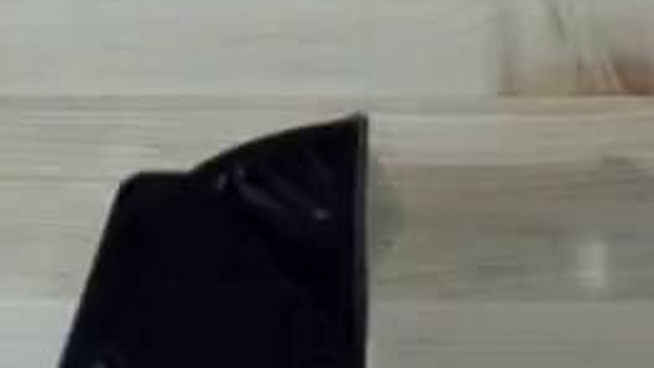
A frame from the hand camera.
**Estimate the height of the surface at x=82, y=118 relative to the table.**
Measured up from the table, the surface at x=82, y=118 is at 0.0in.

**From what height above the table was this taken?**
The lens's height over the table is 16.3in.

